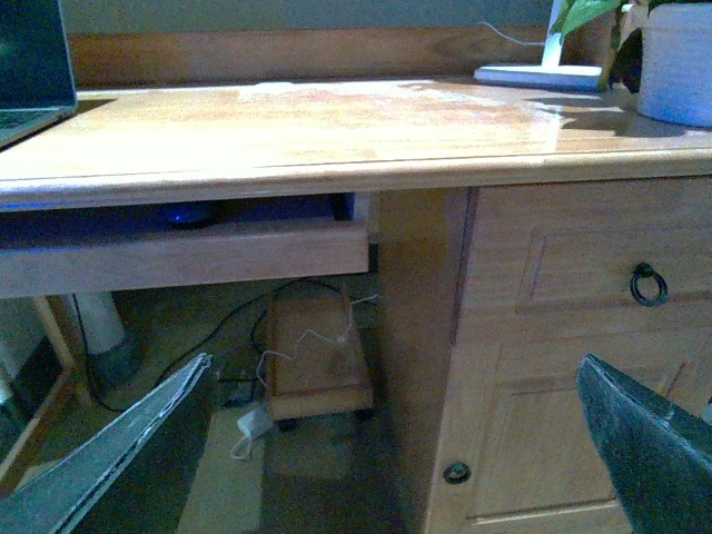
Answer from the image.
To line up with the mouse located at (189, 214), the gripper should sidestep left.
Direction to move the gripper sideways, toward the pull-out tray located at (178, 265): left.
